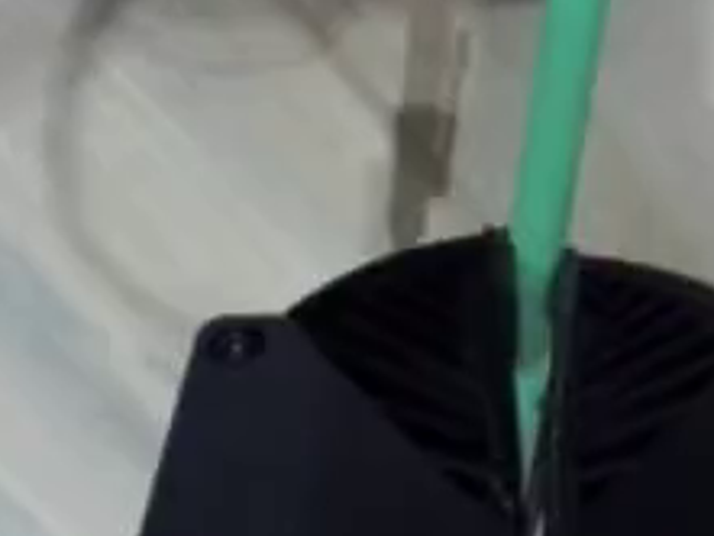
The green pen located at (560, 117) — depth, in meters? 0.176 meters
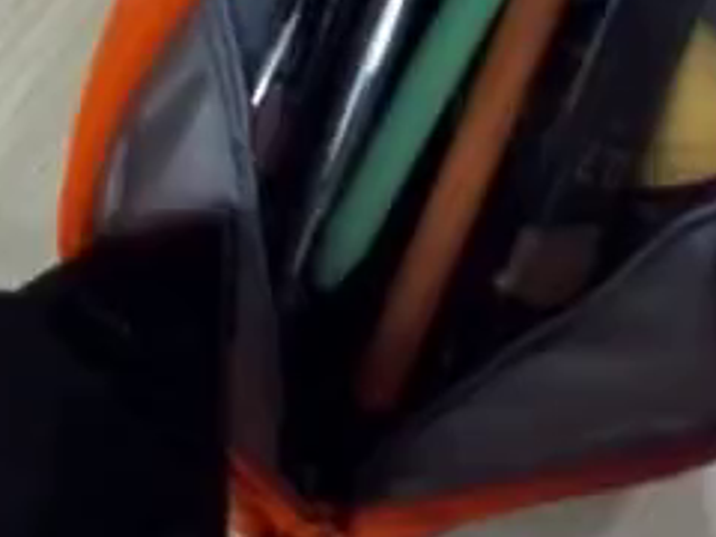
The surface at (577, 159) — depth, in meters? 0.228 meters
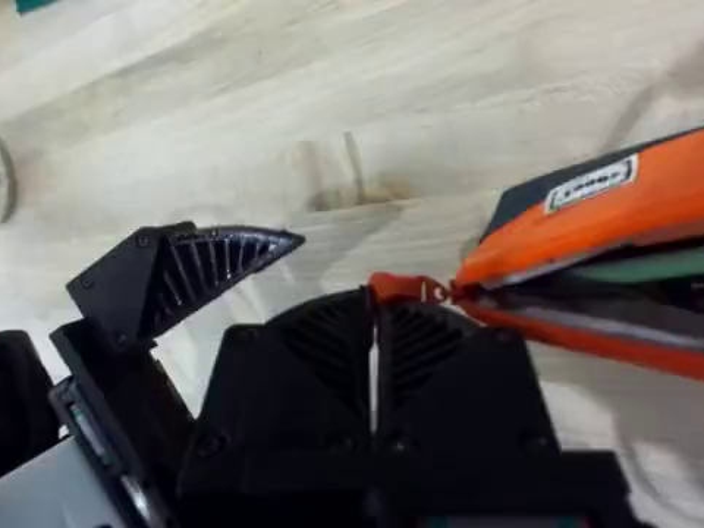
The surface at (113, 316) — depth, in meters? 0.242 meters
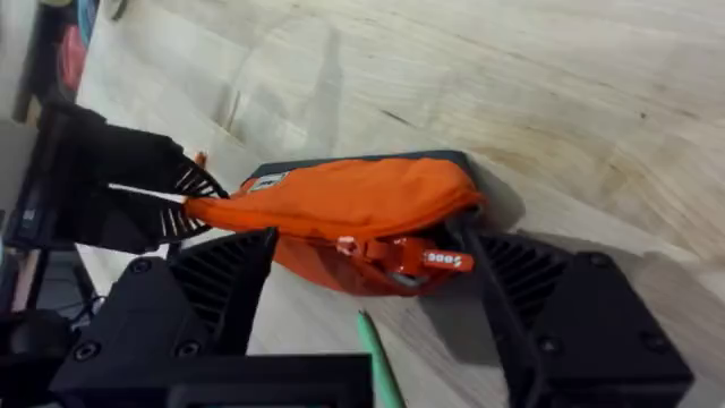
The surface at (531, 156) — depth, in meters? 0.239 meters
